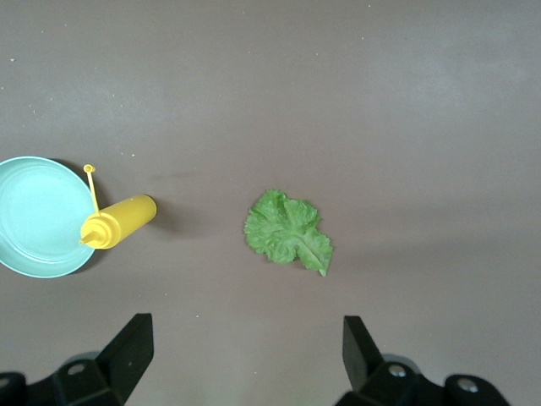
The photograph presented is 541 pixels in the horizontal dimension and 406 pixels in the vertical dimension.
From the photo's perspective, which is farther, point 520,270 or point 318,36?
point 520,270

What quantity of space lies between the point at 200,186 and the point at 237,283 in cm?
17.7

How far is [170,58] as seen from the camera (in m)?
0.493

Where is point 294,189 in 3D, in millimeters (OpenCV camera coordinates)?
(36, -25, 532)

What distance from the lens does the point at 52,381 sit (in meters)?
0.101

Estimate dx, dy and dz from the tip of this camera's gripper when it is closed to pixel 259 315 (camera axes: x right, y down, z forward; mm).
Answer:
(-13, 134, 410)

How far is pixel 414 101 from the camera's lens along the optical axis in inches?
19.97

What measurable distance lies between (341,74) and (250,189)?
0.227 m

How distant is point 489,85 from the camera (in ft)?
1.651

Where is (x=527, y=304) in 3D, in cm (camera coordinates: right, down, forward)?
(44.9, 17.6, 57.2)

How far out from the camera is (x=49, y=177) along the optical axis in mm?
518

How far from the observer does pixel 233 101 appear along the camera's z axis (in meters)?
0.506

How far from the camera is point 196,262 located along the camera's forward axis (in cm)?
55.5

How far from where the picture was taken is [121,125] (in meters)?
0.512

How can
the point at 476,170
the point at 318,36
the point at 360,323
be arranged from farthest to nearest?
the point at 476,170
the point at 318,36
the point at 360,323

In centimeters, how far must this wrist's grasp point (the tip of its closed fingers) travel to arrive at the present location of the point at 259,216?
37.1

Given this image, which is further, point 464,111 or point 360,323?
point 464,111

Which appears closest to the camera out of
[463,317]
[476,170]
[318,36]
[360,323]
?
[360,323]

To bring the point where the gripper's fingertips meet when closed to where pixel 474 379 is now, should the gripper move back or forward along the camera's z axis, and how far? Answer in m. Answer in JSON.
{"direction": "back", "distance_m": 0.066}

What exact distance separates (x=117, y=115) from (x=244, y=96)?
20.2 cm

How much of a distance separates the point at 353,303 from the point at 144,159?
0.426 meters

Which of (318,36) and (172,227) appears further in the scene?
(172,227)

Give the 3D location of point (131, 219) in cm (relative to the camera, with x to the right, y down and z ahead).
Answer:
(-19.0, 2.0, 44.0)

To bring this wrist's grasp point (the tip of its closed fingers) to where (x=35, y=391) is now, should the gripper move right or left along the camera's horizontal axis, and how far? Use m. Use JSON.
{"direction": "left", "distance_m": 0.064}

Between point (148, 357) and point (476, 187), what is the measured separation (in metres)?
0.558

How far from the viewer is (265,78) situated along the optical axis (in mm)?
500

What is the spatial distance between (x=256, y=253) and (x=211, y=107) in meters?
0.246
